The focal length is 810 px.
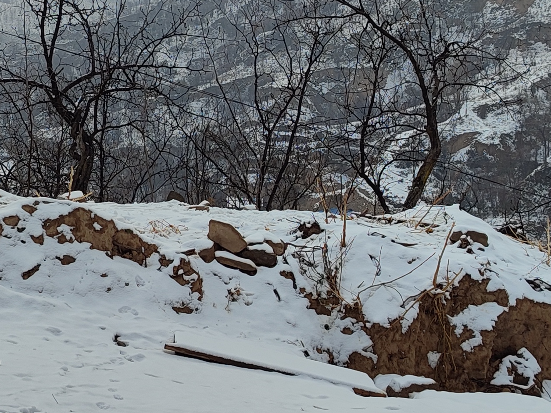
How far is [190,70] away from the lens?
11.8 meters

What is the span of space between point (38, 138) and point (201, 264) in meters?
8.71

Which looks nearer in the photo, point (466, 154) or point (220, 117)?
point (220, 117)

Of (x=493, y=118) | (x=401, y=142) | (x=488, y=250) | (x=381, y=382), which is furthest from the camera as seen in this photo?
(x=493, y=118)

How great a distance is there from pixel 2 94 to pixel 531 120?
59712 mm

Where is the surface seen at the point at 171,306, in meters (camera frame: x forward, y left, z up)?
(7.72, 0.99, -0.93)

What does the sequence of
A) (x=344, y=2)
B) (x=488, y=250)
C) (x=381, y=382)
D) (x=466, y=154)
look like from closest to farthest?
1. (x=381, y=382)
2. (x=488, y=250)
3. (x=344, y=2)
4. (x=466, y=154)

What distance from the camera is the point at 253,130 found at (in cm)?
1697

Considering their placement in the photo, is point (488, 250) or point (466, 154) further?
point (466, 154)

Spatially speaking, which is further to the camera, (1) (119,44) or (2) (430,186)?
(2) (430,186)

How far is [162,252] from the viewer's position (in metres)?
8.13

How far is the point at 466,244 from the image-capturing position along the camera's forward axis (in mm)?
8863

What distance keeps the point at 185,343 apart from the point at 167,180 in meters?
12.0

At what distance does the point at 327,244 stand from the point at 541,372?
8.11ft

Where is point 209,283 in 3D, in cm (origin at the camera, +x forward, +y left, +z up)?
(808, 67, -75)

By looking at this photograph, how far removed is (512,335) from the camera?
8475 millimetres

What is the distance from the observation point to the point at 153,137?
18.1 m

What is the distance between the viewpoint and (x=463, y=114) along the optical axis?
45.4 meters

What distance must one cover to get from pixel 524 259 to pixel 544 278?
0.32 metres

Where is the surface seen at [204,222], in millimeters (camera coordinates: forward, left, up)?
(9156, 814, -164)

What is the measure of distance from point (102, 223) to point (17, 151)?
8887 mm

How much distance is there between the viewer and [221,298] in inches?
317

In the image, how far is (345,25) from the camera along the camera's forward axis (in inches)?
544
